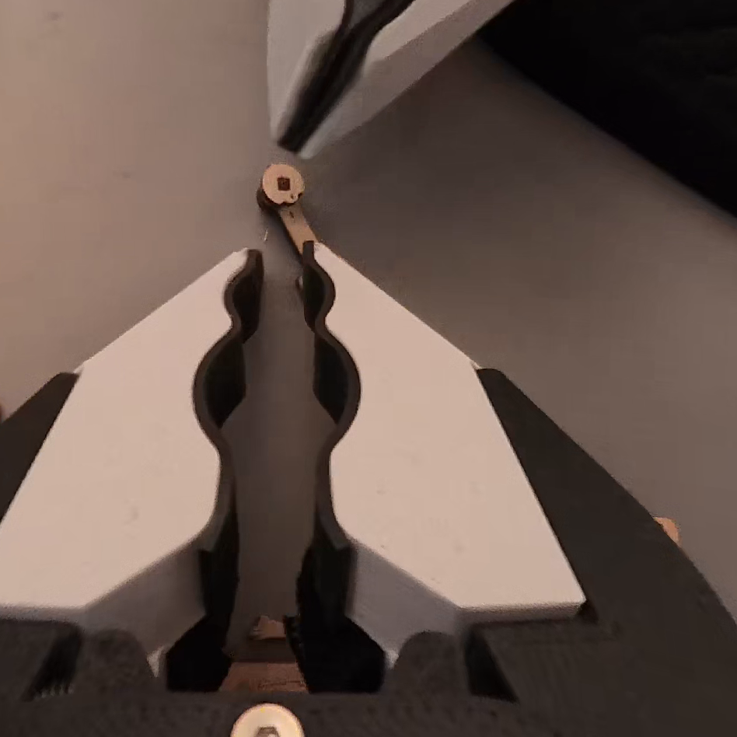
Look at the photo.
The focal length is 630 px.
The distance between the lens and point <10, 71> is 5.4 in.
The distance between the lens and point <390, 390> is 3.7 in.
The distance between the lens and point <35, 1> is 5.6 in.
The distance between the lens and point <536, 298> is 7.3 in.
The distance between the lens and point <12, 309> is 5.2 in.
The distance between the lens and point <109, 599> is 2.5 in.
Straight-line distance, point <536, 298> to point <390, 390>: 4.2 in.
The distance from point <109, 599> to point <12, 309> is 3.7 in.
